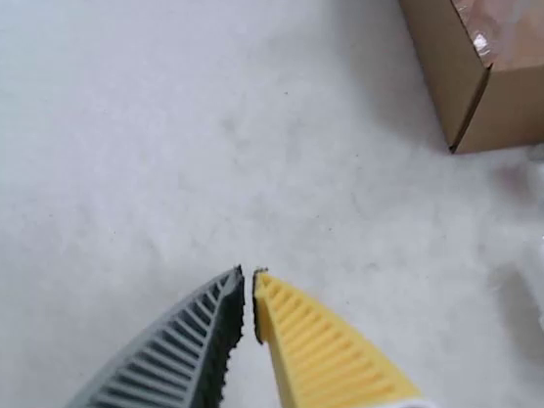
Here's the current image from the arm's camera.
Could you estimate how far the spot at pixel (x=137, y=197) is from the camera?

0.22 m.

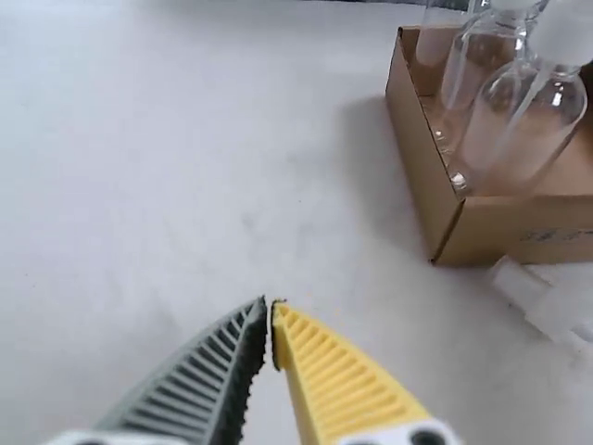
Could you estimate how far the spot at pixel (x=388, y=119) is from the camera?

0.36 m.

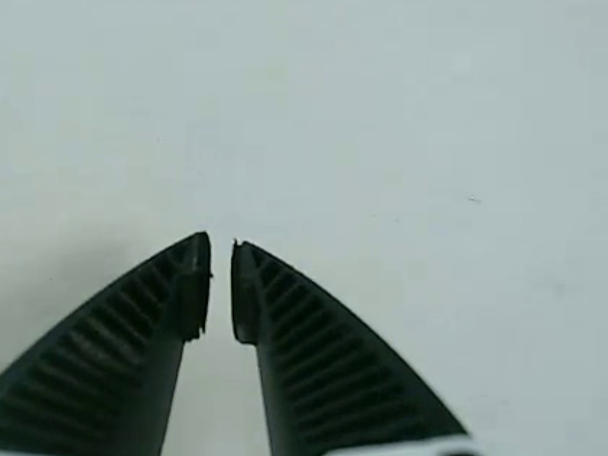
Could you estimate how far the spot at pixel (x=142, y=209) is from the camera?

0.19 m.

